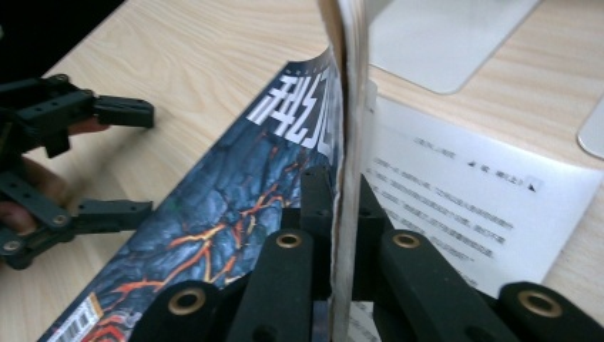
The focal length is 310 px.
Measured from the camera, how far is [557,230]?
0.410ft

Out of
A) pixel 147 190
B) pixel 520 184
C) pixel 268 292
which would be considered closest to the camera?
pixel 268 292

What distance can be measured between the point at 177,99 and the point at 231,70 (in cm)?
5.4

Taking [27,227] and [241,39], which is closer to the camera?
[27,227]

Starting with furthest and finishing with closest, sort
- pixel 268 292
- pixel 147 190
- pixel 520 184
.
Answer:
pixel 147 190 > pixel 520 184 > pixel 268 292

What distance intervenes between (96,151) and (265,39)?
0.178 m

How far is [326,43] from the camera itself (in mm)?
230

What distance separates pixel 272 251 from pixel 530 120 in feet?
0.491

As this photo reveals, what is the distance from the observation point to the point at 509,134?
0.493ft

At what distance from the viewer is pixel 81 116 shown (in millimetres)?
229

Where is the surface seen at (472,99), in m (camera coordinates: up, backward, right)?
(0.039, -0.167, 0.092)

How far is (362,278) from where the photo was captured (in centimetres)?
8.0

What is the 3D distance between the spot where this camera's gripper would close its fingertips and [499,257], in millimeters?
81

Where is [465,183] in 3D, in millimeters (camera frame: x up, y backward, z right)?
(-6, -147, 78)

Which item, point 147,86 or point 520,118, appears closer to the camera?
point 520,118

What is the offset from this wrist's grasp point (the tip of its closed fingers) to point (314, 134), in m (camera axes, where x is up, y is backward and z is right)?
(0.029, -0.080, -0.001)

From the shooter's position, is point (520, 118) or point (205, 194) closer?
point (520, 118)

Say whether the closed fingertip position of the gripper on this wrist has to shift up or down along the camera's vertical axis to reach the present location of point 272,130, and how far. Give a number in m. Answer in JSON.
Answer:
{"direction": "up", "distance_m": 0.033}

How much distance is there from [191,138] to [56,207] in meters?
0.093

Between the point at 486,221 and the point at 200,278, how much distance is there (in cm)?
14.5

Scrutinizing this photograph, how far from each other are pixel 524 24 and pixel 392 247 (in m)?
0.184

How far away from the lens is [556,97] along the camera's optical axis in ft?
0.496

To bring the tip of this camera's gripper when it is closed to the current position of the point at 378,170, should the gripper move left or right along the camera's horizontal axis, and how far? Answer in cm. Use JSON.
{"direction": "right", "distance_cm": 3.2}

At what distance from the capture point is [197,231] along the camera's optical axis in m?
0.183

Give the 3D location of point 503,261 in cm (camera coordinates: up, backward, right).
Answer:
(-3.7, -12.7, 8.3)

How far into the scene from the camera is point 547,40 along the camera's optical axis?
0.550 ft

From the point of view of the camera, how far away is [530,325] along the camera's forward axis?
4.9cm
